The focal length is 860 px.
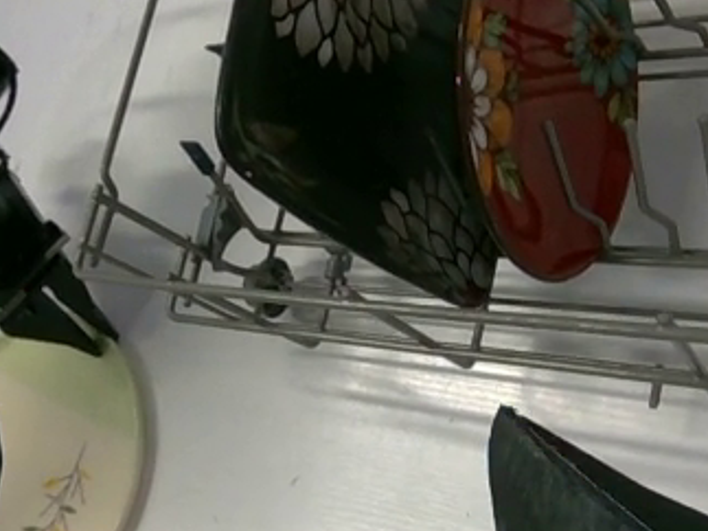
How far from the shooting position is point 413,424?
46.5cm

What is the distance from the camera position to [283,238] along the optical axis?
19.80 inches

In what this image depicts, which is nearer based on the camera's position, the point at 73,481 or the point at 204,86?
the point at 73,481

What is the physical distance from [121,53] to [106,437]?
0.309 metres

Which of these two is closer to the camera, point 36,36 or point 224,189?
point 224,189

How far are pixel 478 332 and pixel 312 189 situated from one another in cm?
14.5

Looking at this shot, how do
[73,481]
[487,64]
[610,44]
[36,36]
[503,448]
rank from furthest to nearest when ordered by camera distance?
[36,36] → [73,481] → [610,44] → [487,64] → [503,448]

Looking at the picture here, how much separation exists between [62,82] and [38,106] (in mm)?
30

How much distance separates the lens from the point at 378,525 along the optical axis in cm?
45.6

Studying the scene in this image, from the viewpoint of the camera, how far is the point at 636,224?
434 mm

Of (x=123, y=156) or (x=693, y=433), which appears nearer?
(x=693, y=433)

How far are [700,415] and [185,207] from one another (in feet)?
1.155

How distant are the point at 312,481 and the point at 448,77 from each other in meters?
0.231

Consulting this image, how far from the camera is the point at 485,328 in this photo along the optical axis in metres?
0.462

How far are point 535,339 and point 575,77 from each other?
0.451ft

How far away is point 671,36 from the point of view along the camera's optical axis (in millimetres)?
455

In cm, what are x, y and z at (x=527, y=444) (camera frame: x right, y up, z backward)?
(2.5, -2.6, -12.7)

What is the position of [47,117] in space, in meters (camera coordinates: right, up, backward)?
(-0.255, 0.123, -0.702)

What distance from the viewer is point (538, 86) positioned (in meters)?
0.353

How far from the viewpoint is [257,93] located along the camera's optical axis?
1.008ft

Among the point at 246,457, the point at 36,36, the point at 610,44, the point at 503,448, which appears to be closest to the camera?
the point at 503,448

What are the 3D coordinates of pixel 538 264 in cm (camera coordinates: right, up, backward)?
(7.2, 0.0, -35.3)

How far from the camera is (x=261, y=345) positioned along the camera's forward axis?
0.527 meters
